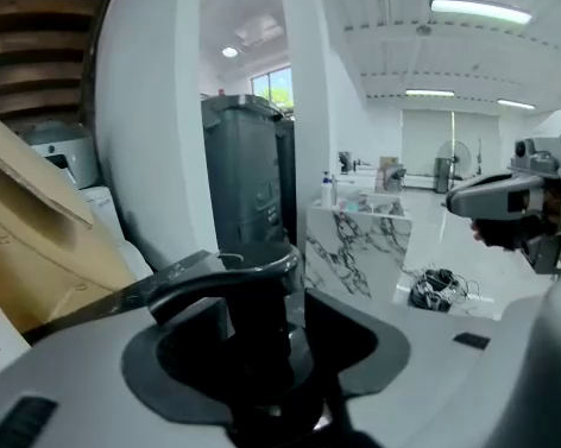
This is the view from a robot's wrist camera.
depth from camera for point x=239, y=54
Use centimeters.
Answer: 362.1 cm
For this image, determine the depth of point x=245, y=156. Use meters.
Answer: 0.791 m
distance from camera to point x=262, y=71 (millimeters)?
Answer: 3785 mm
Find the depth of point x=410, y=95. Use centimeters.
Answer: 386.8 cm
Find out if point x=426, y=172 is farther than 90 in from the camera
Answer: Yes
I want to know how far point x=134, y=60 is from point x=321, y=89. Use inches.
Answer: 41.2 in
